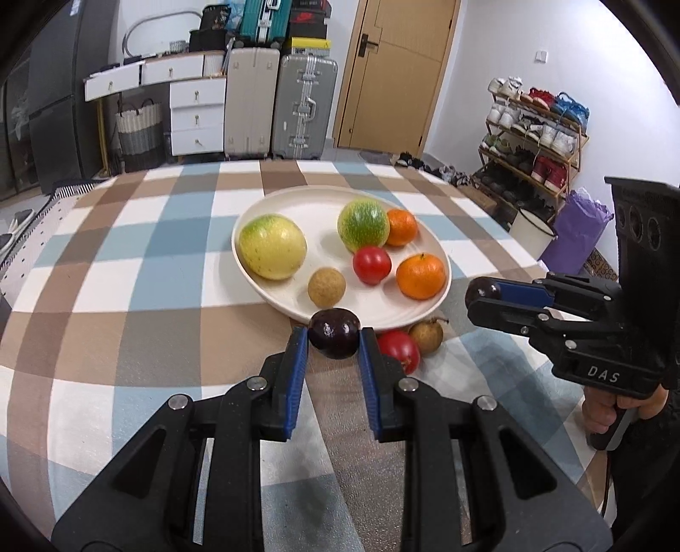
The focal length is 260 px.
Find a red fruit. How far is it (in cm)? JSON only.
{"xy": [395, 344], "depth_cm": 15.2}
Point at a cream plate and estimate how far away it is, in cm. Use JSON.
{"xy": [381, 307], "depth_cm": 20.3}
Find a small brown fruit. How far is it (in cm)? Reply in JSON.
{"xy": [327, 286], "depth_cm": 17.9}
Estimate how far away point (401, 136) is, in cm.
217.3
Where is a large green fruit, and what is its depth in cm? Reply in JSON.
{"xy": [362, 221], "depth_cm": 22.1}
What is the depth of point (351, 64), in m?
1.611
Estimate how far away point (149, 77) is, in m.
0.908
